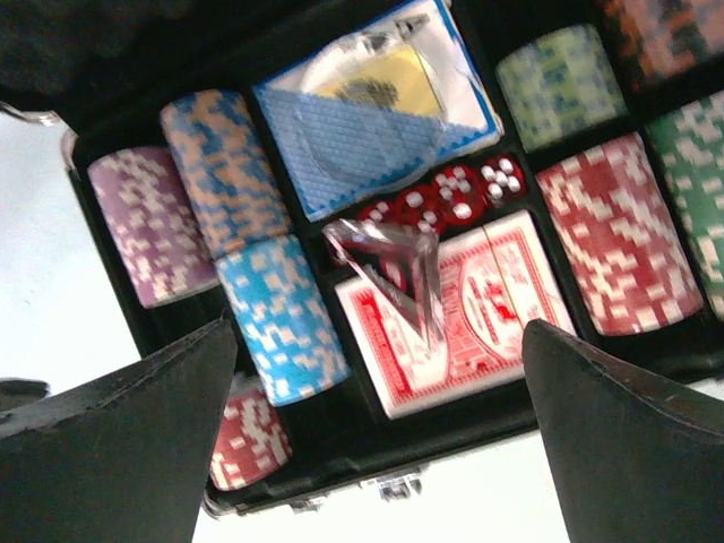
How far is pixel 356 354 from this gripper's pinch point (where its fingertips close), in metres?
0.077

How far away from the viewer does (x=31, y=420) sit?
7.7cm

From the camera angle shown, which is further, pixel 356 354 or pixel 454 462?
pixel 454 462

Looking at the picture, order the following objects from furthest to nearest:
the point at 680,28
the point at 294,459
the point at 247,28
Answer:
the point at 294,459 > the point at 247,28 > the point at 680,28

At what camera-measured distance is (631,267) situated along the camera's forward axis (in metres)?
0.172

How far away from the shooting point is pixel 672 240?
0.172m

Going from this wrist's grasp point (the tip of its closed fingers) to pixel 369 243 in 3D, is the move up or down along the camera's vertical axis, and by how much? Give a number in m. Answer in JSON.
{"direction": "up", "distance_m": 0.030}

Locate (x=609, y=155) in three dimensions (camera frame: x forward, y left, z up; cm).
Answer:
(17.1, -8.8, 4.2)

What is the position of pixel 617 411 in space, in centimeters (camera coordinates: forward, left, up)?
(8.7, -4.7, -2.6)

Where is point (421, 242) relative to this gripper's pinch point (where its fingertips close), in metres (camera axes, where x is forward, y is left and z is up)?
(0.054, -0.021, 0.030)

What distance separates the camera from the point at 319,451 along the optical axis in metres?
0.229

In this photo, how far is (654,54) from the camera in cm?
17.0

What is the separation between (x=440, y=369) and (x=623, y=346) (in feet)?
0.247

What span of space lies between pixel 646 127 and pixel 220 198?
172 millimetres

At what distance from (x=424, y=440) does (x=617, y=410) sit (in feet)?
0.420

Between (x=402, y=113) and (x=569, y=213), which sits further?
(x=402, y=113)

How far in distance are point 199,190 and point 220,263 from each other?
0.032m

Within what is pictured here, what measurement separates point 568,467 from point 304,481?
13.9 cm

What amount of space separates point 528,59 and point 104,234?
206mm

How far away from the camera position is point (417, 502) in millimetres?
255

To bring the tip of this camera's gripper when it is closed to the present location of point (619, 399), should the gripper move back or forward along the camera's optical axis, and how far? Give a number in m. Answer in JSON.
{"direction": "back", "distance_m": 0.063}

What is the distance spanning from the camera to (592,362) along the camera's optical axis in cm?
10.1

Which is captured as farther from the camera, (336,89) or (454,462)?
(454,462)

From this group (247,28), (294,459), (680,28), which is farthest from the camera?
(294,459)

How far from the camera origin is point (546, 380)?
125 millimetres

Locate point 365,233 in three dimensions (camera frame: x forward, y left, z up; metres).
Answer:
(0.212, -0.002, 0.016)

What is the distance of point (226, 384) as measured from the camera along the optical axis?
14.4 centimetres
